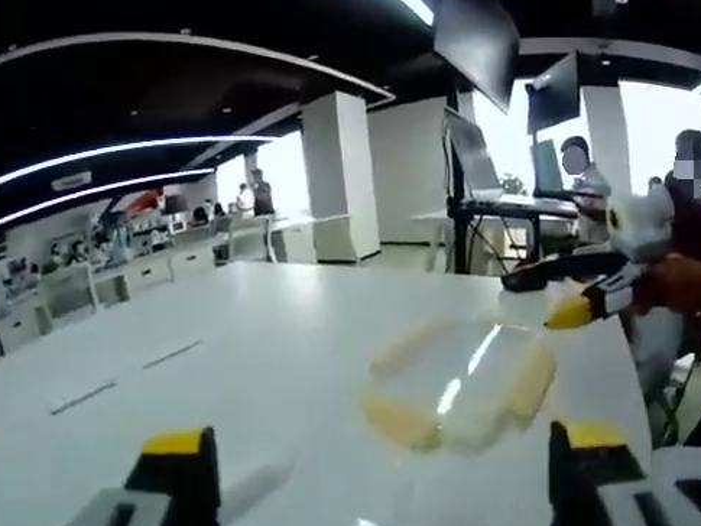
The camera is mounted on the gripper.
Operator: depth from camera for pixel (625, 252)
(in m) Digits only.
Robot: 0.226
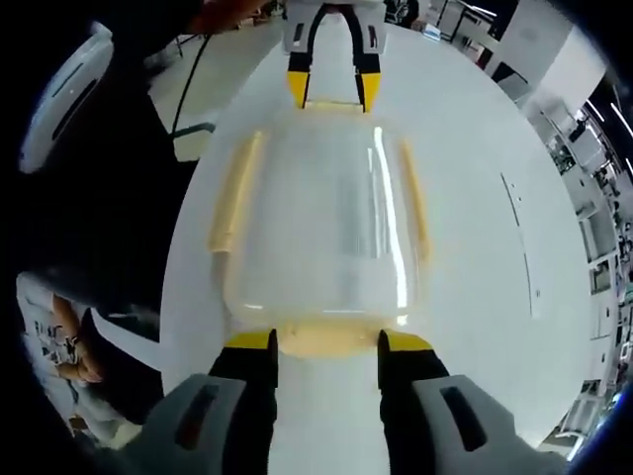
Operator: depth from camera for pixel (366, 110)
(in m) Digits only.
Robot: 0.198
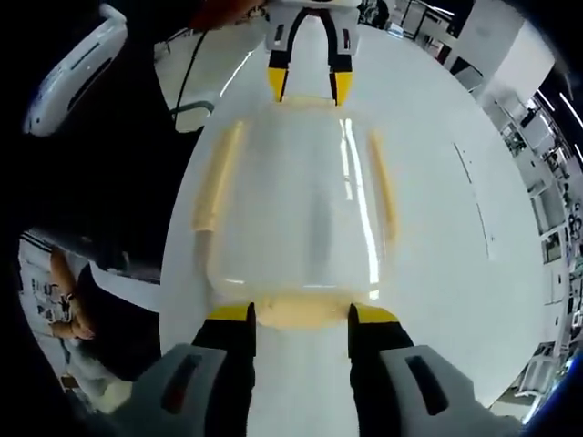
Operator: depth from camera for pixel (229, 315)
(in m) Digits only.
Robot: 0.087
